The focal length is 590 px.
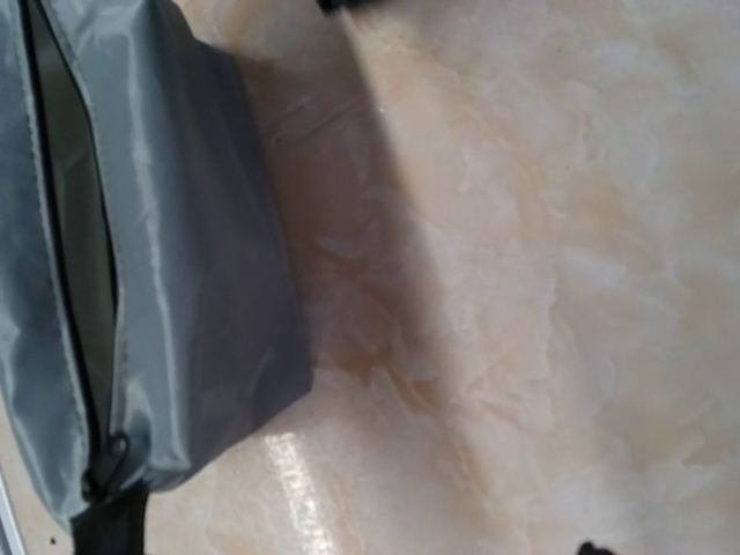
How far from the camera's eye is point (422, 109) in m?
0.224

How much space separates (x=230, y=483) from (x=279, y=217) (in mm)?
111

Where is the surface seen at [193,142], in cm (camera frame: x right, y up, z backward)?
(-4.9, 3.9, -16.4)

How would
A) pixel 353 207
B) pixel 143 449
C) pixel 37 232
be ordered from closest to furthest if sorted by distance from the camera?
pixel 143 449
pixel 37 232
pixel 353 207

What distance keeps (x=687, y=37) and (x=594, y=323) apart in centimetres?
11.6

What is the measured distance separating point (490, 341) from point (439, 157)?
0.072 metres

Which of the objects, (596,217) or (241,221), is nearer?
(241,221)

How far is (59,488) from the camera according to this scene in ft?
0.465

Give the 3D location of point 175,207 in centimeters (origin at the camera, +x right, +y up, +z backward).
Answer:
(-5.1, 1.9, -15.3)

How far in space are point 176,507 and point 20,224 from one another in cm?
14.0

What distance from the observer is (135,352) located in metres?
0.152

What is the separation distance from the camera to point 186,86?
0.560 ft

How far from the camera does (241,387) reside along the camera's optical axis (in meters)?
0.184

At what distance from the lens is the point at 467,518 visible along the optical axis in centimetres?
20.9

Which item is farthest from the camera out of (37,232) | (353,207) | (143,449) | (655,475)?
(353,207)

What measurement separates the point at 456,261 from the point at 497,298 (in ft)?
0.067

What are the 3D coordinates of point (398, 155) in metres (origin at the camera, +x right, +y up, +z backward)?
(0.013, 0.047, -0.226)

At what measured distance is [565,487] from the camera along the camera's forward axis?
200mm

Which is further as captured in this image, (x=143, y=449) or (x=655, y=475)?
(x=655, y=475)

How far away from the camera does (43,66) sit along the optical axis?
6.79 inches

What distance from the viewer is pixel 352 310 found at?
226 millimetres

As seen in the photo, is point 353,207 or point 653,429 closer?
point 653,429

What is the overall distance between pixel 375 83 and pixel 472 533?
0.178 metres
